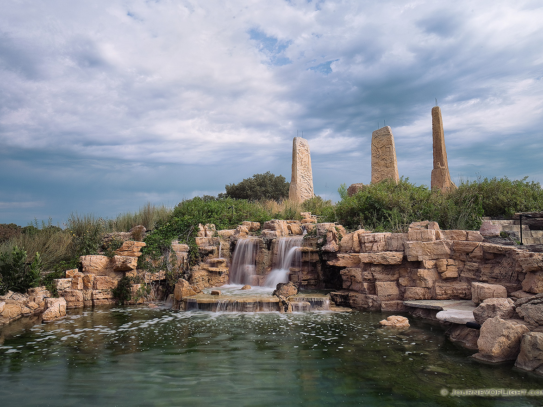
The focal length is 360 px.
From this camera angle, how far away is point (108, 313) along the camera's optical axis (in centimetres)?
845

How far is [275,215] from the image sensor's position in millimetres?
16796

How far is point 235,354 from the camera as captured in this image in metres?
5.25

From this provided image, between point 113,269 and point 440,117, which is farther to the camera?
point 440,117

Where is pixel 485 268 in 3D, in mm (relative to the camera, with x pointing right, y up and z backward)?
(4571, -1403, -7761)

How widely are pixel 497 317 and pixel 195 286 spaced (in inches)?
267

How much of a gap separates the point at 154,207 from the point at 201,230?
4.08m

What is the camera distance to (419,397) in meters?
3.87

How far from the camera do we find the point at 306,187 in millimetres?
20937

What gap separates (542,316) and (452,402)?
7.59ft

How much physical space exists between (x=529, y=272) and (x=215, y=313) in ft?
20.5

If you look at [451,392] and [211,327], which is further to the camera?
[211,327]

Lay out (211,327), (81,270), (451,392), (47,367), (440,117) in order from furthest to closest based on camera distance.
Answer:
(440,117) > (81,270) > (211,327) > (47,367) > (451,392)

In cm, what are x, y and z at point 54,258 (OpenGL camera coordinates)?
(-657, -167, -1057)

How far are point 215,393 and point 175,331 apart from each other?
2880 mm

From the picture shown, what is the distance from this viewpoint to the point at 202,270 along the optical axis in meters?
10.9

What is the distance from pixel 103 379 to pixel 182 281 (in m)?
4.89

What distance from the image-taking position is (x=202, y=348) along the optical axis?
5.55 metres

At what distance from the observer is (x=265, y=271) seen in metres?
11.1

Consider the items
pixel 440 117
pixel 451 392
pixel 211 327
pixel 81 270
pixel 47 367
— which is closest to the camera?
pixel 451 392

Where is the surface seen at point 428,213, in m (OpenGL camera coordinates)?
(4.97, -0.34, -11.43)

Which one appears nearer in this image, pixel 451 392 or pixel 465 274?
pixel 451 392

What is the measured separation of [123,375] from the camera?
14.8 feet
